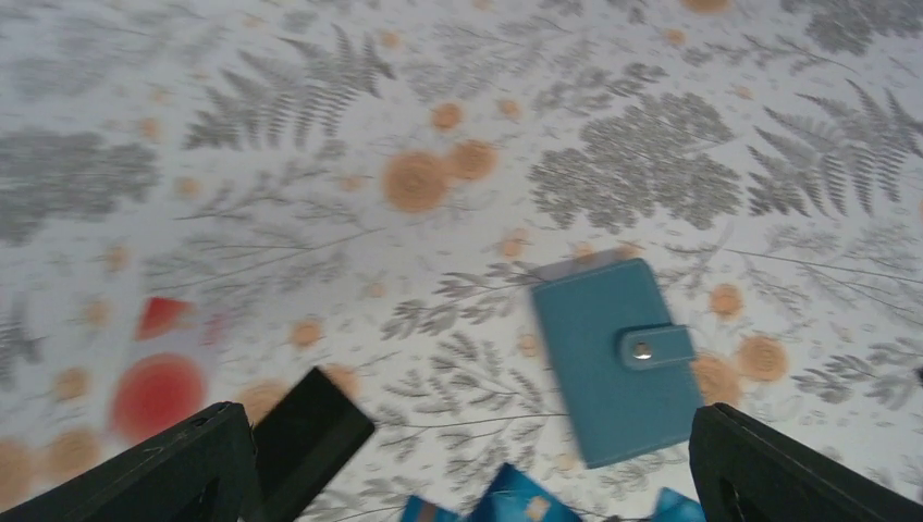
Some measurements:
Test item: indicate whether the teal-blue stitched folding card holder @ <619, 350> is located left or right of the gripper. Tell me briefly. Right, as far as I can tell.
What distance along the pointing axis separates the jaws from the teal-blue stitched folding card holder @ <619, 350>? Tell me briefly. Roughly 14.8 cm ahead of the tips.
